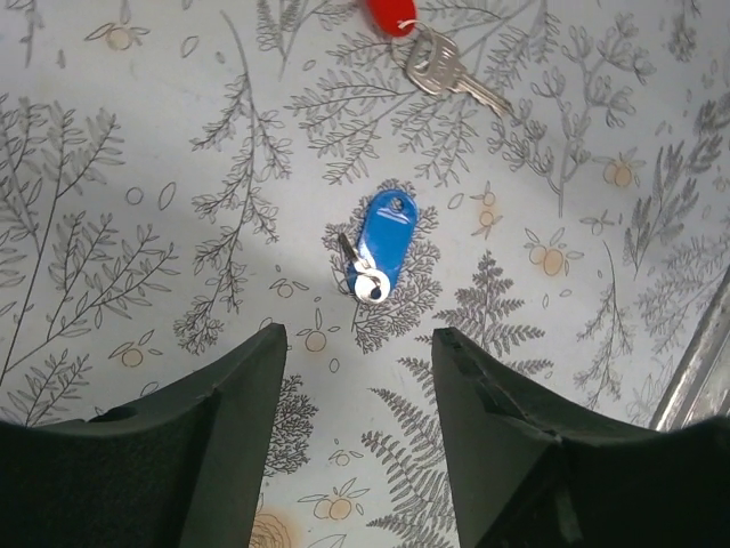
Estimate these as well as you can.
Which is farther away in this picture, point column 67, row 474 or point column 181, row 321? Answer in a sentence.
Depth comparison of point column 67, row 474 and point column 181, row 321: the farther is point column 181, row 321.
Please verify whether the lens is less than 28 cm from point column 59, row 289.
Yep.
How far is point column 380, row 315 from me, looking through this camera? Answer in a sentence.
The distance from the camera to point column 380, row 315 is 19.7 cm.
How far does point column 181, row 321 sit from point column 303, row 191? Answer in a sentence.
distance from point column 303, row 191 to point column 181, row 321 is roughly 7.1 cm
